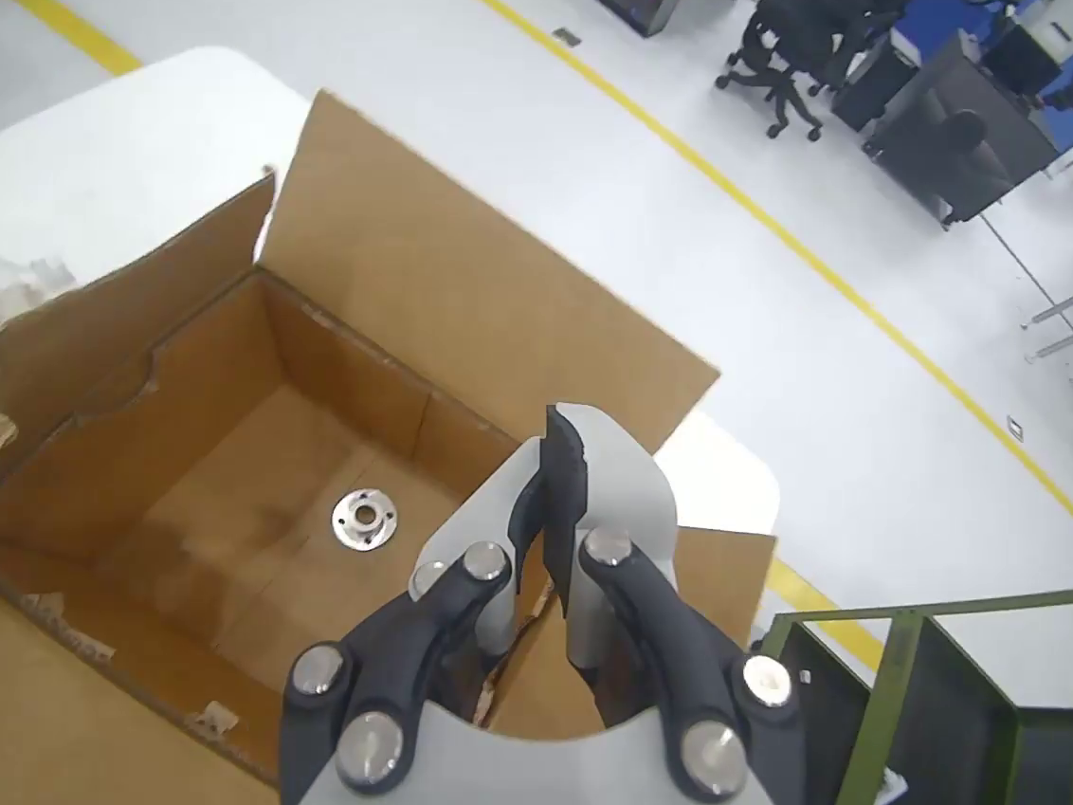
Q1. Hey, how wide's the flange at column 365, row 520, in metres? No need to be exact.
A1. 0.06 metres

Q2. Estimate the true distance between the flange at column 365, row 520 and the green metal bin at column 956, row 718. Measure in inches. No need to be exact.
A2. 44 inches

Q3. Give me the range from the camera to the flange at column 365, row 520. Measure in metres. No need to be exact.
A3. 0.42 metres

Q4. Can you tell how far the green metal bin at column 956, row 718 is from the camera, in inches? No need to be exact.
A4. 31 inches

